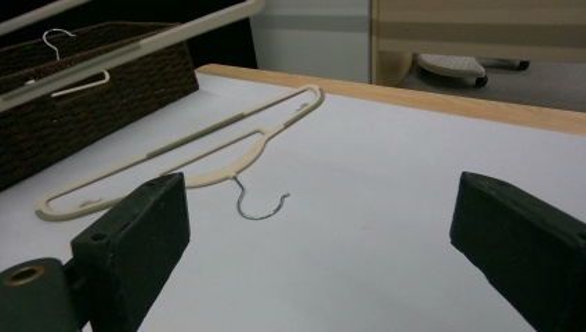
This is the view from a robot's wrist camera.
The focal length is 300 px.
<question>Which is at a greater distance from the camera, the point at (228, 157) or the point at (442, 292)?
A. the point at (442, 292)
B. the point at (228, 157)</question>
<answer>B</answer>
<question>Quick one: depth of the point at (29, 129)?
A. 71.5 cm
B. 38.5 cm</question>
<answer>B</answer>
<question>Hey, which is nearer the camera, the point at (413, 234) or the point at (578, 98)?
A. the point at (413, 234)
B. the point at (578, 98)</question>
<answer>A</answer>
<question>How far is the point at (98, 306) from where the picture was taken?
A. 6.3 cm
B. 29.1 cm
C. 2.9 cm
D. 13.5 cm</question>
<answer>A</answer>
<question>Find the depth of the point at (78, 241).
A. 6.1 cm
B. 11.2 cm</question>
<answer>A</answer>
